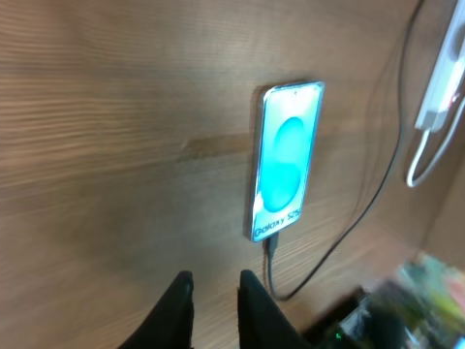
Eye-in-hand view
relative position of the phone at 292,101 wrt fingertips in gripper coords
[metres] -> Go 0.059 m right, 0.015 m up and 0.182 m forward.
